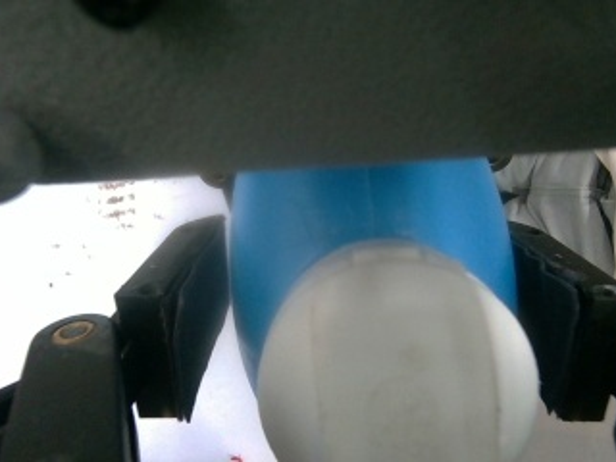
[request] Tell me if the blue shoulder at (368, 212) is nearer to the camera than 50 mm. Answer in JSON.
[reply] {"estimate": false}
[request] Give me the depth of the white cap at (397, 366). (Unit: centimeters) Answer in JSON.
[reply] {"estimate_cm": 5.7}
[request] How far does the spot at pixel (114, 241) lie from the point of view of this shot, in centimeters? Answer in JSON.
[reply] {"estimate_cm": 33.3}
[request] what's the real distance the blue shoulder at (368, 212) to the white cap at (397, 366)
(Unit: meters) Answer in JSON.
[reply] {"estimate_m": 0.027}
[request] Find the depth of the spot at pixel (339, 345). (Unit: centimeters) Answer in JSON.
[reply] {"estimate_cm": 5.8}
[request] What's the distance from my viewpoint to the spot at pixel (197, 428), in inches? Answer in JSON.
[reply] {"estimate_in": 13.4}
